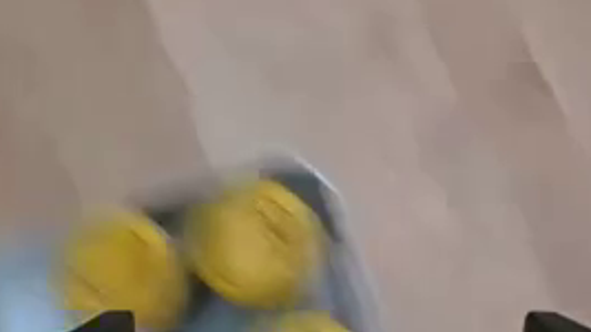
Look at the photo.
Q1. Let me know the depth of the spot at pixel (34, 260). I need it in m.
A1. Roughly 0.368 metres.

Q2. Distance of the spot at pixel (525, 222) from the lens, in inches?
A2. Approximately 15.2 inches.

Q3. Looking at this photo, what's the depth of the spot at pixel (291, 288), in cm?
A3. Maybe 27.2 centimetres.

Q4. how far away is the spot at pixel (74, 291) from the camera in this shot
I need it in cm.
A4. Roughly 27.4 centimetres.

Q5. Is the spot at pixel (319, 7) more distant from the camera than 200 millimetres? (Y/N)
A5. Y

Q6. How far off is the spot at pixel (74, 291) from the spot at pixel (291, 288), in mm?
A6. Best guess: 84 millimetres.

